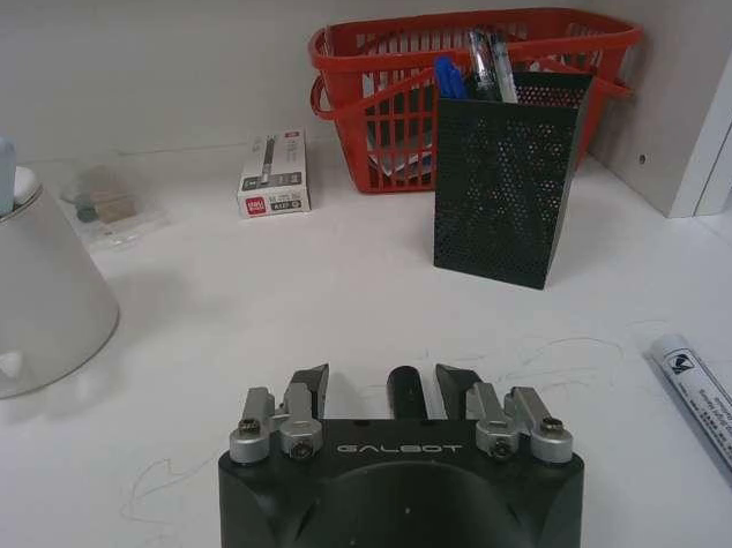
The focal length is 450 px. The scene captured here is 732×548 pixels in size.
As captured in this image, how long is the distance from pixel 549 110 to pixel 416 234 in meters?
0.137

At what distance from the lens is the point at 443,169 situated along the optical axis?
0.261 m

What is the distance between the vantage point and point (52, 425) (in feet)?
0.714

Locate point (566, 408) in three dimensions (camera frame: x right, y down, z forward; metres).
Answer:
(0.093, 0.063, 0.209)

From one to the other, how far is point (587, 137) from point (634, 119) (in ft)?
0.124

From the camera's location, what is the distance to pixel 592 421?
0.664 ft

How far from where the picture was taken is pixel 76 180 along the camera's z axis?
43.8 centimetres

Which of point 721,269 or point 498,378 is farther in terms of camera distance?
point 721,269

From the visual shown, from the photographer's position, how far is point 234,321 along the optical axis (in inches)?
10.69

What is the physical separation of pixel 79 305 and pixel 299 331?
0.120 metres

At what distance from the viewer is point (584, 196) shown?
1.207 ft

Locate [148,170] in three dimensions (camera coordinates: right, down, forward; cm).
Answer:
(-23.2, -11.1, 47.8)

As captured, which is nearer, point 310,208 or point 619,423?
point 619,423

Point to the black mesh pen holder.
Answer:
[507,187]

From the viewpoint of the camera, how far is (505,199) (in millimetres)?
254

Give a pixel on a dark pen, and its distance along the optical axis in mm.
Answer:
(402, 392), 202 mm

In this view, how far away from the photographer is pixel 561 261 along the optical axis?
300mm

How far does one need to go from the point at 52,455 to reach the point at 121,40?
0.419 metres

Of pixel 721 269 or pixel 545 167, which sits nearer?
pixel 545 167
